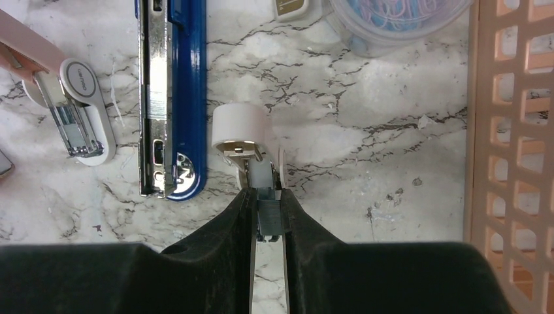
1. Depth-wise, which is further back, the spot at pixel (x=452, y=90) or the spot at pixel (x=521, y=72)?
The spot at pixel (x=452, y=90)
2. Which sits in front relative to the camera, the spot at pixel (x=122, y=220) or the peach lattice organiser near (x=516, y=131)?
The peach lattice organiser near (x=516, y=131)
3. Where along the depth axis is the spot at pixel (x=25, y=129), counting from the camera?
194 millimetres
4. Which is the far one, the spot at pixel (x=195, y=219) or the spot at pixel (x=332, y=31)?
The spot at pixel (x=195, y=219)
5. Report the point-to-point distance between the peach lattice organiser near (x=516, y=131) and the spot at pixel (x=452, y=90).
43 millimetres
6. How far back from the lens is the spot at pixel (x=453, y=158)?
171 millimetres
